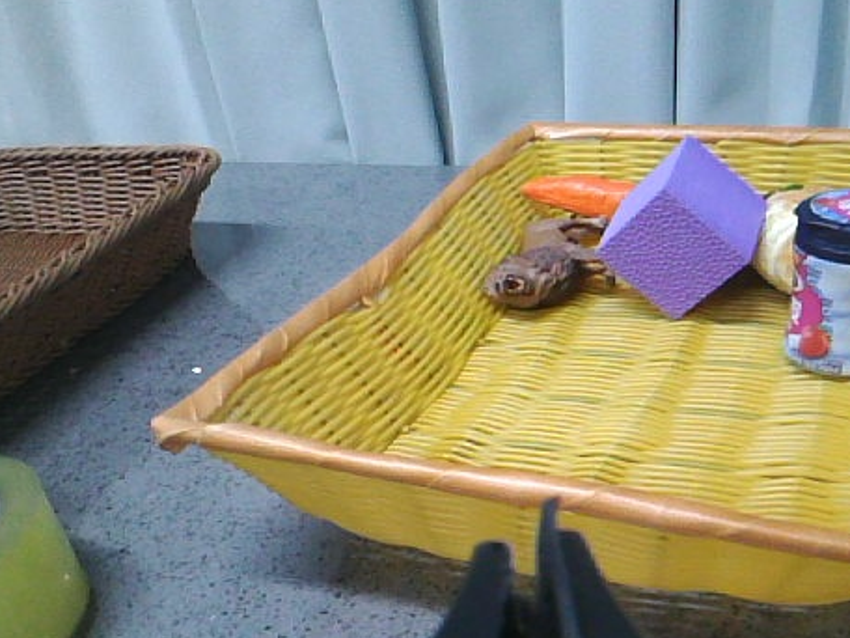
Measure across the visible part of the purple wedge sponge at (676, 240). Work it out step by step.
Real size ~ 7.9 cm
Edges: (635, 286), (737, 175)
Size in the image = sqrt((737 - 635)**2 + (286 - 175)**2) = 151 px
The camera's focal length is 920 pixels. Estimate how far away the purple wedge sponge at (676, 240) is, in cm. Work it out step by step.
Depth = focal length * real size / size in the image = 920 * 7.9 / 151 = 48.1 cm
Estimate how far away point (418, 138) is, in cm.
77.7
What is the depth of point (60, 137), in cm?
88.0
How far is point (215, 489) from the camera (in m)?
0.422
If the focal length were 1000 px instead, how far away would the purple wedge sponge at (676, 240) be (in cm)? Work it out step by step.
Depth = focal length * real size / size in the image = 1000 * 7.9 / 151 = 52.3 cm
